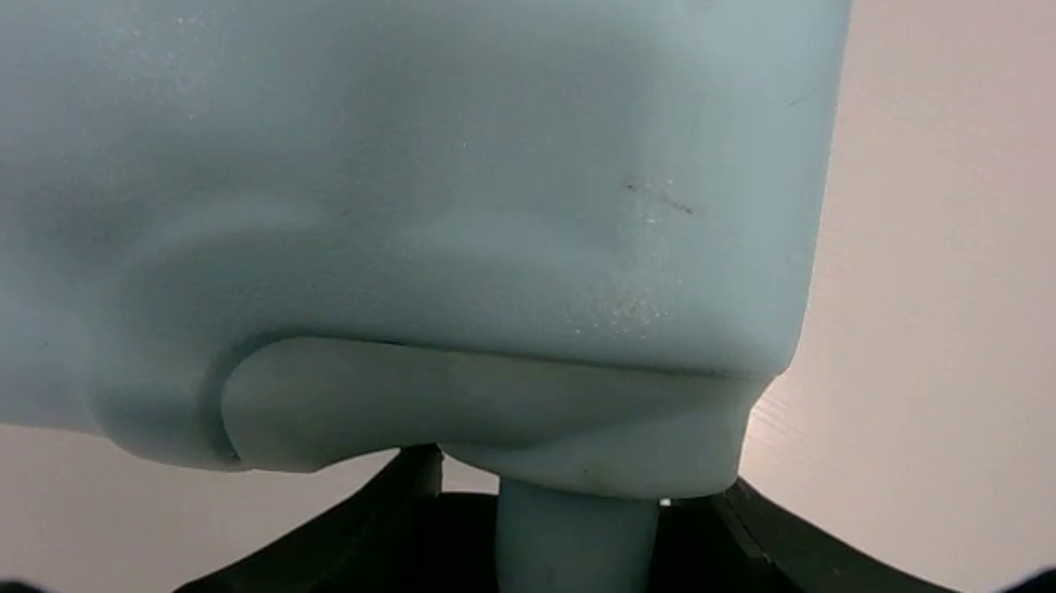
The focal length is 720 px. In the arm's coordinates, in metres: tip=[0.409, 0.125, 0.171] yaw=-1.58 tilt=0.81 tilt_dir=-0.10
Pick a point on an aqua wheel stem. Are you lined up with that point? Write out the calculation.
Aqua wheel stem: at (578, 577)
Spot straight below the gripper: (557, 451)
Gap right in the picture: about -0.001 m
Gap up in the picture: about -0.010 m
Picture right, in the arm's axes = (cos(yaw), sin(yaw)) = (cos(-1.58), sin(-1.58)) = (-0.009, -1.000)
Picture up, in the arm's axes = (-sin(yaw), cos(yaw)) = (1.000, -0.009)
Move = gap right * picture right + gap up * picture up = -0.001 * (-0.009, -1.000) + (-0.010) * (1.000, -0.009) = (-0.010, 0.001) m
Target = tip + move = (0.409, 0.125) + (-0.010, 0.001) = (0.399, 0.126) m
Length of the move = sqrt((-0.010)^2 + 0.001^2) = 0.010 m
Lined up (within 0.02 m)? 0.010 < 0.02, so yes
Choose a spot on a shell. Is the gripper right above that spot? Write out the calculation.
Shell: at (431, 157)
Spot straight below the gripper: (557, 451)
Gap right in the picture: about -0.019 m
Gap up in the picture: about 0.046 m
Picture right, in the arm's axes = (cos(yaw), sin(yaw)) = (cos(-1.58), sin(-1.58)) = (-0.009, -1.000)
Picture up, in the arm's axes = (-sin(yaw), cos(yaw)) = (1.000, -0.009)
Move = gap right * picture right + gap up * picture up = -0.019 * (-0.009, -1.000) + 0.046 * (1.000, -0.009) = (0.046, 0.019) m
Target = tip + move = (0.409, 0.125) + (0.046, 0.019) = (0.455, 0.144) m
Length of the move = sqrt(0.046^2 + 0.019^2) = 0.050 m
Lined up (within 0.02 m)? 0.050 >= 0.02, so no
